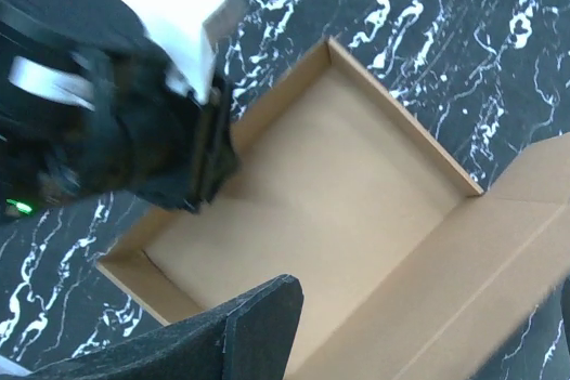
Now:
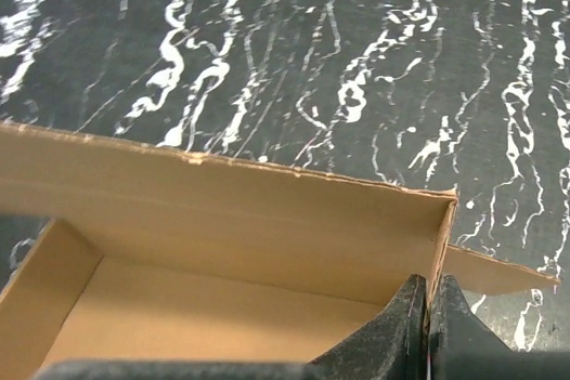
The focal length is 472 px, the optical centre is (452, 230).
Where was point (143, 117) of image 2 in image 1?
[360, 47]
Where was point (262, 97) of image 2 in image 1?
[447, 29]
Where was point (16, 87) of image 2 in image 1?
[282, 29]
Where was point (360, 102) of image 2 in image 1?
[527, 30]
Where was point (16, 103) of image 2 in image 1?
[281, 40]
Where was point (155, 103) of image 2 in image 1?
[368, 36]
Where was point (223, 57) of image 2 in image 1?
out of view
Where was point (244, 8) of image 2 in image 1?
out of view
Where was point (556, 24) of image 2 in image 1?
out of view
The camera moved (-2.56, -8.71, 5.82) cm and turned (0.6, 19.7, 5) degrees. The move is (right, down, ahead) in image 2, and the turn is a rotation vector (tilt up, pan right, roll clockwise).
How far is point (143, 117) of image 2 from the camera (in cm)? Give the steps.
Match in image 1: (360, 47)
Lens distortion: small
Without the rotation = (360, 47) rotated by (-0.6, -19.7, -5) degrees = (153, 44)
Parallax in y = 44 - 117 = -73 px
Pixels from centre = 44 - 230 = -186 px
Depth = (focal length * move down - pixels from centre * move ahead) / parallax = (472 * (-8.71) - (-186) * 5.82) / (-73) = (-4111.12 - (-1082.52)) / (-73) = -3028.6 / (-73) = 41.5 cm
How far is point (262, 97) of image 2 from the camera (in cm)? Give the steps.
Match in image 1: (447, 29)
Lens distortion: small
Without the rotation = (447, 29) rotated by (-0.6, -19.7, -5) degrees = (259, 29)
Parallax in y = 29 - 97 = -68 px
Pixels from centre = 29 - 230 = -201 px
Depth = (focal length * move down - pixels from centre * move ahead) / parallax = (472 * (-8.71) - (-201) * 5.82) / (-68) = (-4111.12 - (-1169.82)) / (-68) = -2941.3 / (-68) = 43.3 cm
